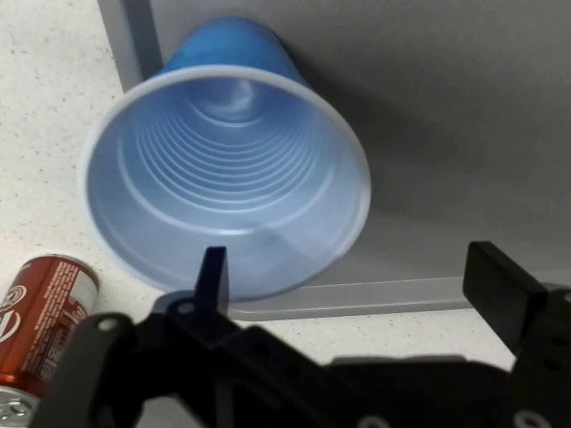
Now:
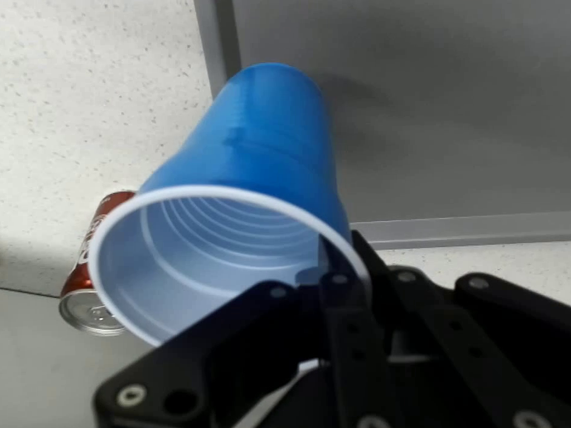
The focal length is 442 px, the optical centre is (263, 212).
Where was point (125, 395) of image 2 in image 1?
on the gripper
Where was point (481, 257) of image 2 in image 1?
[452, 320]
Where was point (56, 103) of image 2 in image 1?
out of view
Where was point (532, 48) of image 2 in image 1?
[495, 103]
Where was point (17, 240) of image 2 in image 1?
out of view
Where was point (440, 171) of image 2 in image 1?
[403, 231]
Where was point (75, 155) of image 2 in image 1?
out of view
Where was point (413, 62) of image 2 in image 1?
[367, 116]
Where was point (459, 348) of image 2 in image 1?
on the gripper
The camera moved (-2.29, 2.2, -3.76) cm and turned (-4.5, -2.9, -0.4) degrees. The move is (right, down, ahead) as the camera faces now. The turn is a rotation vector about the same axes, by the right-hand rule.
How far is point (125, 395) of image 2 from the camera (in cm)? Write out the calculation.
Match in image 1: it moves with the camera, so can't triangulate
Estimated depth ~ 8.4 cm
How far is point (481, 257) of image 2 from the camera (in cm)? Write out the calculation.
Match in image 1: (452, 320)
Lens distortion: small
Without the rotation = (452, 320) rotated by (4.5, 2.9, 0.4) degrees = (475, 287)
Disparity in y = 287 - 257 = 30 px
Pixels from centre = 287 - 212 = 75 px
Depth = (focal length * move down - pixels from centre * move ahead) / disparity = (442 * 2.2 - 75 * (-3.76)) / 30 = (972.4 - (-282)) / 30 = 1254.4 / 30 = 41.8 cm
